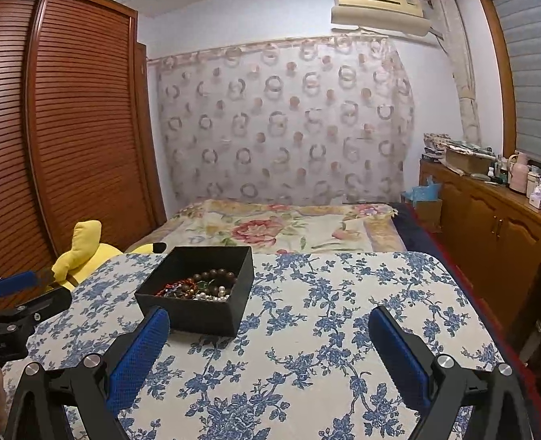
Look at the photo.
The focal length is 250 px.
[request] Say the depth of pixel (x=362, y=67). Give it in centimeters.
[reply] I'd say 171.1 centimeters.
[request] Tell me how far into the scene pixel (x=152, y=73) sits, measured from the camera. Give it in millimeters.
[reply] I'd say 1925 millimeters.
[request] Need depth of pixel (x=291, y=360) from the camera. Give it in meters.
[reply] 0.227 meters, roughly.
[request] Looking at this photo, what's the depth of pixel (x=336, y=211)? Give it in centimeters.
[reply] Roughly 139.6 centimeters from the viewpoint.
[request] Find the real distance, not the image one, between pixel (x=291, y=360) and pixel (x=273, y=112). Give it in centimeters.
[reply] The distance is about 206.0 centimeters.
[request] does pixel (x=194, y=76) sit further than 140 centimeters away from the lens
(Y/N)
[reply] Y.
